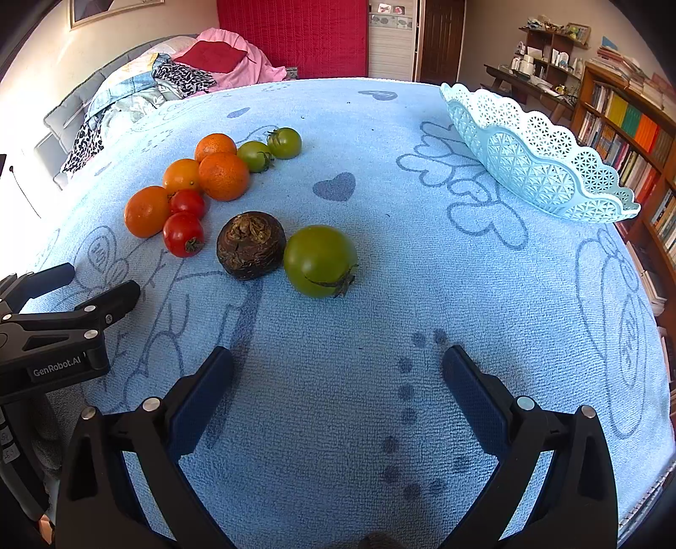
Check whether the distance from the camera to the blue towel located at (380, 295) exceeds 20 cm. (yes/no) No.
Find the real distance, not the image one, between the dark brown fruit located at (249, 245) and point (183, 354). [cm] That's roughly 6.6 cm.
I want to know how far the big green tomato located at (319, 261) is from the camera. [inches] Estimated at 4.4 in.
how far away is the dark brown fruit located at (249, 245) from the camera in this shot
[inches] The dark brown fruit located at (249, 245) sits about 5.0 in away.
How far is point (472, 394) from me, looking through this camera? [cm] The depth is 7.7 cm.
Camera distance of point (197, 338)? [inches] Approximately 4.6 in.
